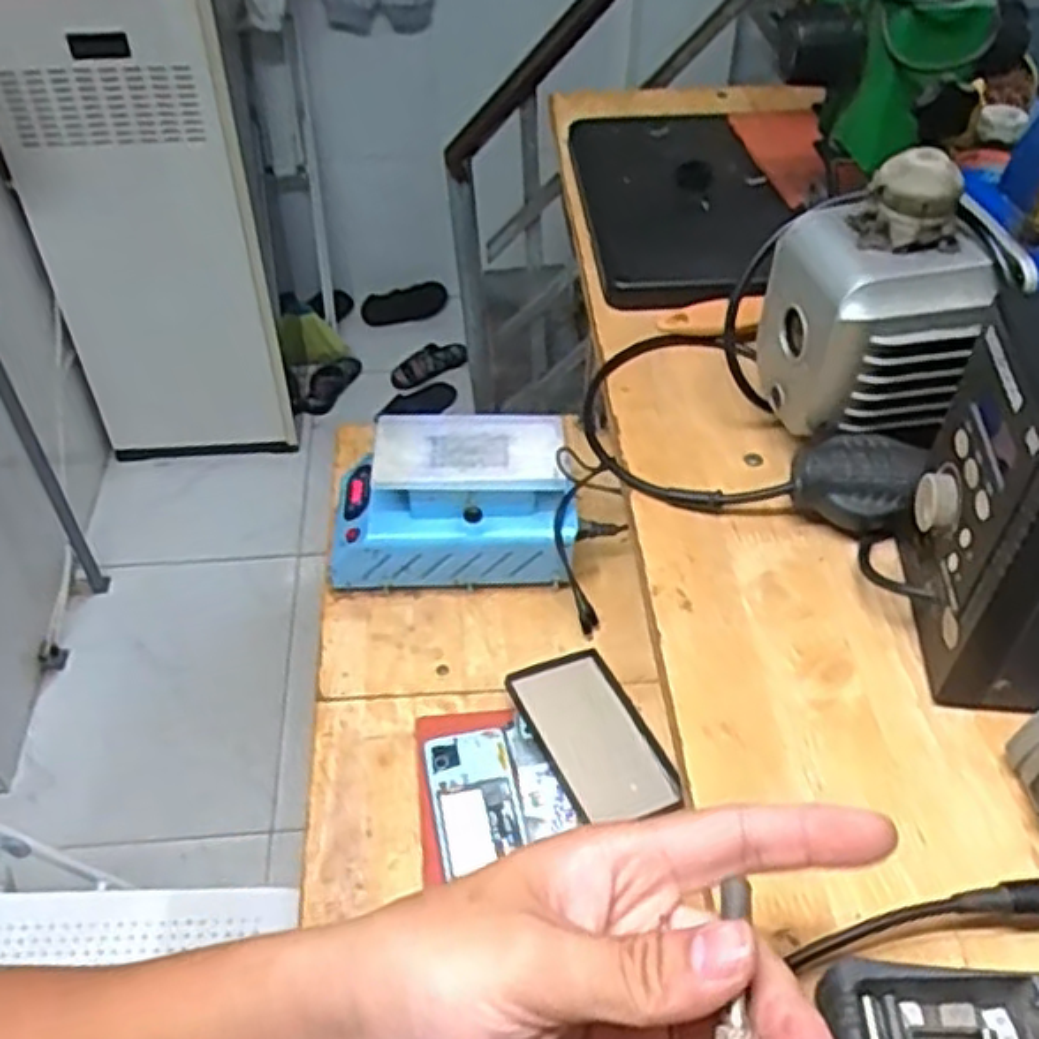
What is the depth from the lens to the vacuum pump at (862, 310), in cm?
51.8
